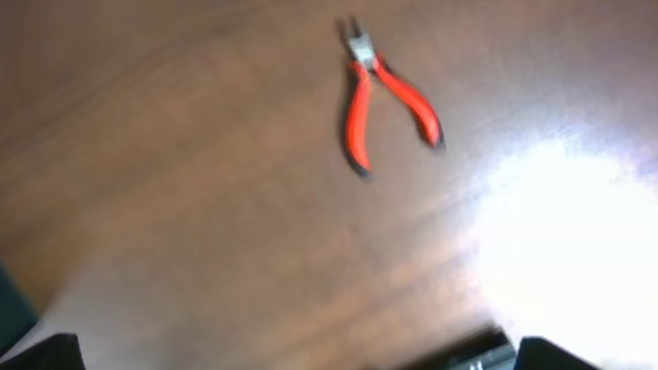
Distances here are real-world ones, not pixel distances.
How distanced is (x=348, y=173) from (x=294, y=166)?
0.141ft

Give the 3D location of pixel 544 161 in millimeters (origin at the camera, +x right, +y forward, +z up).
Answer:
(165, 354, 18)

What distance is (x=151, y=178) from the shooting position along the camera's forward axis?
0.345 m

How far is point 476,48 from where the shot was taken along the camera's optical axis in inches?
13.04

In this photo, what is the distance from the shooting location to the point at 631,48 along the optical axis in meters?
0.335

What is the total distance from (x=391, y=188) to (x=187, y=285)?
0.189 metres

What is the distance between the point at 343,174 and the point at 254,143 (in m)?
0.073

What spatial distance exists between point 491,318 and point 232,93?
285 millimetres

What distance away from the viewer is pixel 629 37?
13.13 inches

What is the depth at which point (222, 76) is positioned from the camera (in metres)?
0.328

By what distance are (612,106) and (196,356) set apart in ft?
1.290

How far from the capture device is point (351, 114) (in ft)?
1.104

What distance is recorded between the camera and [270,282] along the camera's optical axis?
0.371m

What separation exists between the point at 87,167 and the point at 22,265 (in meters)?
0.109

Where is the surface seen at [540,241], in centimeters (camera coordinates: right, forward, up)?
(17.1, 37.1, -4.6)

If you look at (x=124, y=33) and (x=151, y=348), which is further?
(x=151, y=348)

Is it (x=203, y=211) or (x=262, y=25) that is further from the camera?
(x=203, y=211)

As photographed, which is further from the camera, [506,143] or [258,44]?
[506,143]

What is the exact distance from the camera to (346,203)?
0.356m

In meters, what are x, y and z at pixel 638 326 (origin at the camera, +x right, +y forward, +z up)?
(0.263, 0.394, -0.122)

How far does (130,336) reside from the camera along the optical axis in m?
0.379
